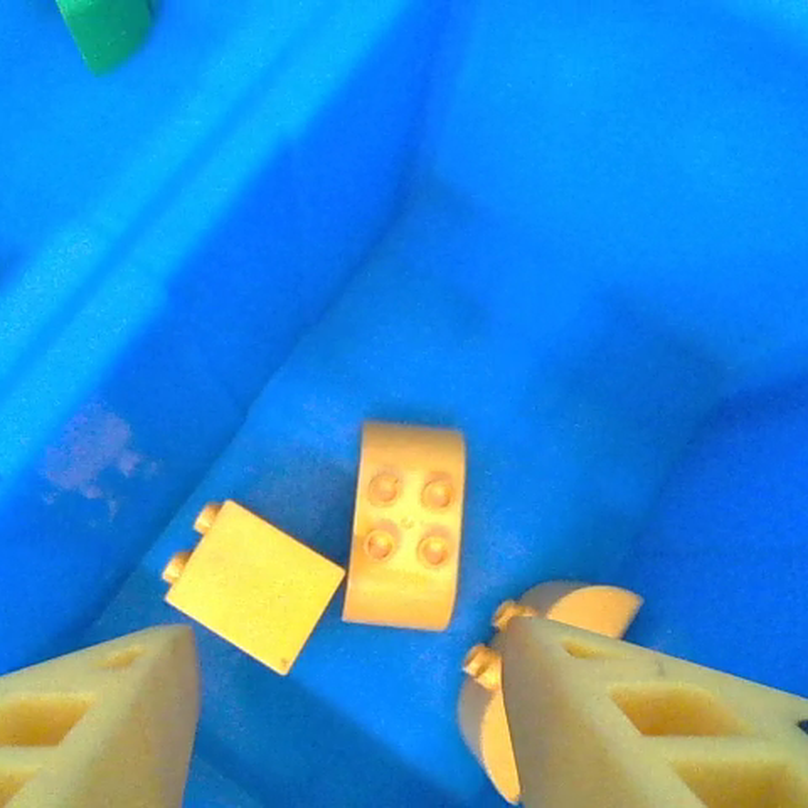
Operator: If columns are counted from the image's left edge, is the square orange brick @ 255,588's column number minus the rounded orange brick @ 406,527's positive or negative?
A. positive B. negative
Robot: B
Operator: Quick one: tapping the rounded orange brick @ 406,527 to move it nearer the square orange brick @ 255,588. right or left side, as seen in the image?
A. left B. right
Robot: B
